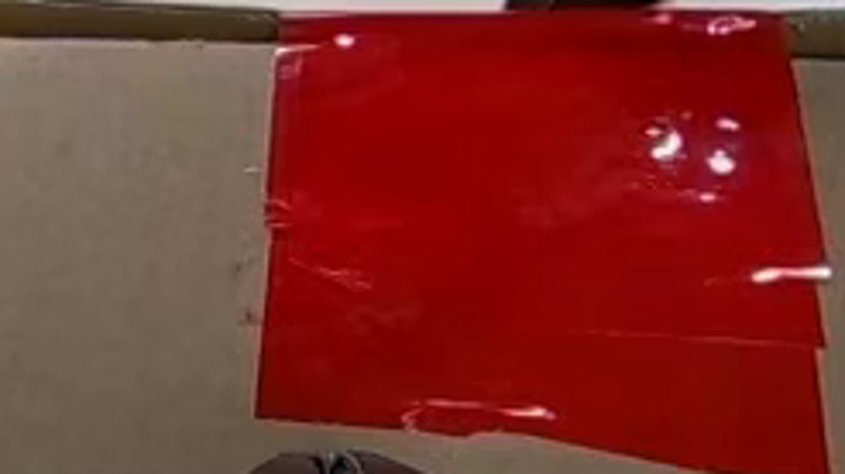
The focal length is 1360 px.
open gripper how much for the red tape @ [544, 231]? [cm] I'd say 4.5cm.
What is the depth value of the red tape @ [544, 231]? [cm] Around 11.1cm.
